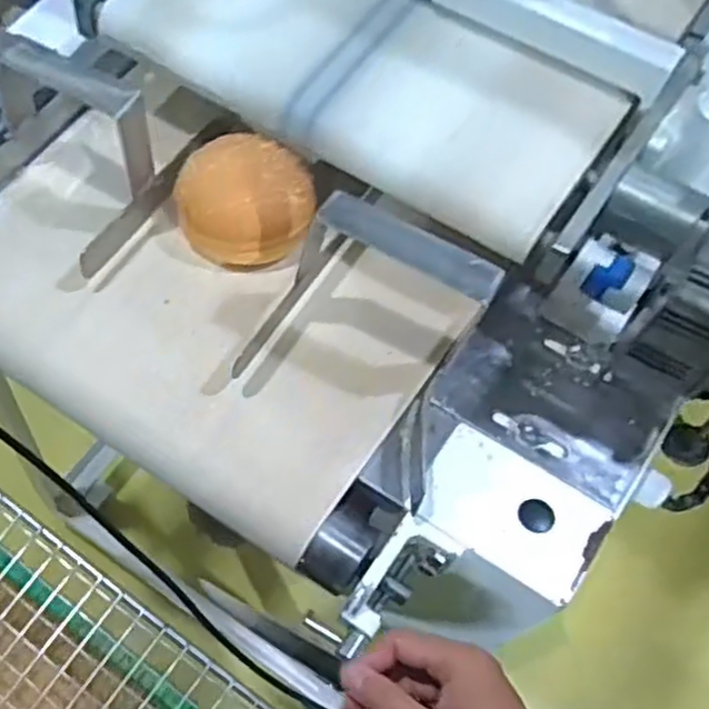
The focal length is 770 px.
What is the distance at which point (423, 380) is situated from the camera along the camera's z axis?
1.928ft

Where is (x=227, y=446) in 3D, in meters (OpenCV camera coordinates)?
(-0.094, 0.068, 0.547)

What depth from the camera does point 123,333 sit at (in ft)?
1.815

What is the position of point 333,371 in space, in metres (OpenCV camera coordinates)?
(-0.020, 0.016, 0.583)

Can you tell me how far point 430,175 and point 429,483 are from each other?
0.218 metres

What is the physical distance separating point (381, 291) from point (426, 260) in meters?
0.111

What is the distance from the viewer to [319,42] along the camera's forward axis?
25.31 inches

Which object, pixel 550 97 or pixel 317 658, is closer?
pixel 317 658

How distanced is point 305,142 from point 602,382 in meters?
0.280

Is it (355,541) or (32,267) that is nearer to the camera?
(355,541)

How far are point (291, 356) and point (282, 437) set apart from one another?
65 millimetres

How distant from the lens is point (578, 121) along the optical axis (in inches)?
23.71

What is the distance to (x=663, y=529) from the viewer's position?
1642mm

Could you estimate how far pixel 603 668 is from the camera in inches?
58.38

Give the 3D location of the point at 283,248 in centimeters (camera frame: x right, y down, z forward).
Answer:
(-5.9, -7.6, 60.6)

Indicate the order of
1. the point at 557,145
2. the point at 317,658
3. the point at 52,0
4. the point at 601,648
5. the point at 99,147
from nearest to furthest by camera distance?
1. the point at 317,658
2. the point at 557,145
3. the point at 99,147
4. the point at 52,0
5. the point at 601,648

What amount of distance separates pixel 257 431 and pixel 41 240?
25.3 cm

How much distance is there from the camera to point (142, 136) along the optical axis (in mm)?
581

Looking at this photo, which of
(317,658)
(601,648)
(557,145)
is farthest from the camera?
(601,648)

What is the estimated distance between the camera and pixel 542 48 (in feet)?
2.120

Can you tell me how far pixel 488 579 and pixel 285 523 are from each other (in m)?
0.146

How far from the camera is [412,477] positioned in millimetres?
550

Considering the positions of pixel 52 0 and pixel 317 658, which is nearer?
pixel 317 658
